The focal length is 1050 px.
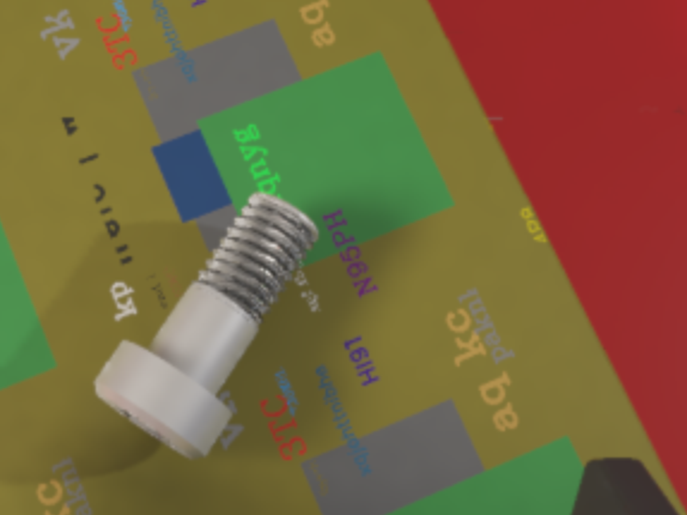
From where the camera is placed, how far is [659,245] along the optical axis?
0.810ft

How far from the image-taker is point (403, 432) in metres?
0.159

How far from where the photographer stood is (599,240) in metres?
0.245

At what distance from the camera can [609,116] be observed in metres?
0.252

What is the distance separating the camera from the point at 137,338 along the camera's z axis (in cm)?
15.6
